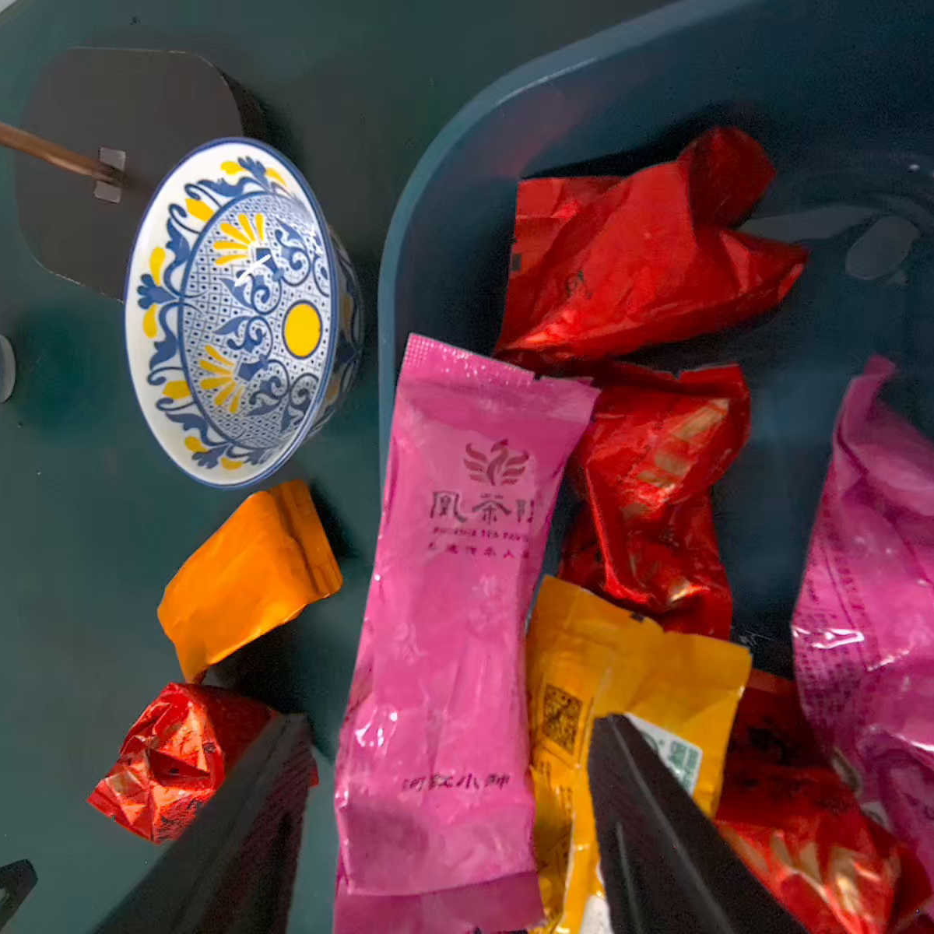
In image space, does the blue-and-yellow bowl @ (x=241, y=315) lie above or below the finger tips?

In the photo, the blue-and-yellow bowl @ (x=241, y=315) is above the finger tips.

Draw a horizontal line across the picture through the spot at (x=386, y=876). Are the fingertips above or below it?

The fingertips appear above the spot at (x=386, y=876) in the picture.

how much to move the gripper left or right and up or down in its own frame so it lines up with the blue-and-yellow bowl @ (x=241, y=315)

The alignment correction needed for the blue-and-yellow bowl @ (x=241, y=315) in the gripper's own frame is 8.4 cm to the left and 3.6 cm up.

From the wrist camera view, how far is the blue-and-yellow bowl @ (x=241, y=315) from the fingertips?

The gap from the gripper tips to the blue-and-yellow bowl @ (x=241, y=315) is around 20.2 cm.

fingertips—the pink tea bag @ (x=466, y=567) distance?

The distance from the fingertips to the pink tea bag @ (x=466, y=567) is 4.7 cm.

